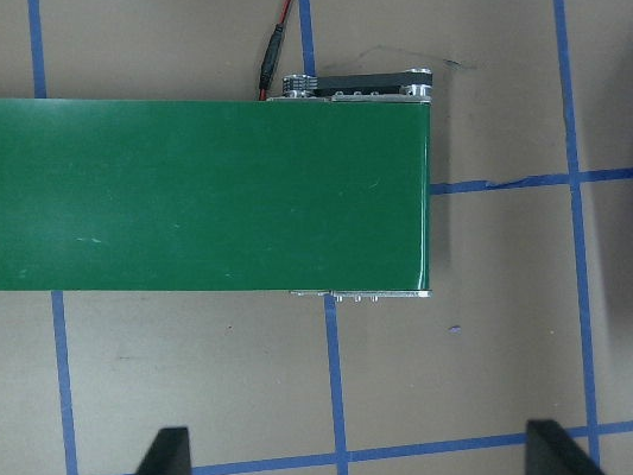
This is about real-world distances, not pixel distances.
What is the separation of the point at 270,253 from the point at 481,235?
20.7cm

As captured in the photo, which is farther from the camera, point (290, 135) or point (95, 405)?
point (95, 405)

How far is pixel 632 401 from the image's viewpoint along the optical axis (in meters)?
0.525

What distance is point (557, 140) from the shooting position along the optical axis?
0.515 m

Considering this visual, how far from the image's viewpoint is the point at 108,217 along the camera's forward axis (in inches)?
16.96

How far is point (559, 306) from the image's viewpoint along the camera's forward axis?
0.519m

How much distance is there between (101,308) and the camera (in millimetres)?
500

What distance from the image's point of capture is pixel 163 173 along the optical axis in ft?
1.417

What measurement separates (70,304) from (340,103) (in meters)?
0.301

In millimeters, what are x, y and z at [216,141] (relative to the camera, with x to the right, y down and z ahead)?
(-79, -76, 432)

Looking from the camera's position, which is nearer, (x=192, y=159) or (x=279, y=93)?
(x=192, y=159)

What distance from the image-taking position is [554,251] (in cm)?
51.8

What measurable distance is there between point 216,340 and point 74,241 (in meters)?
0.154

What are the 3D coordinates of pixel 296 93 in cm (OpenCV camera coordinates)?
(-1.7, -12.1, 45.6)

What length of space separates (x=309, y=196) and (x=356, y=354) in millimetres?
166

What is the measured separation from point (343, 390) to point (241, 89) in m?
0.293

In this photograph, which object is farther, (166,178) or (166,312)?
(166,312)

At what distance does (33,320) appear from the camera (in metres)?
0.497

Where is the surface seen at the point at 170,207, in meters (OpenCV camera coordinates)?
(-0.115, -0.024, 0.433)

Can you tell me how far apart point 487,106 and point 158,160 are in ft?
0.990

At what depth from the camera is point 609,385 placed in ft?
1.719
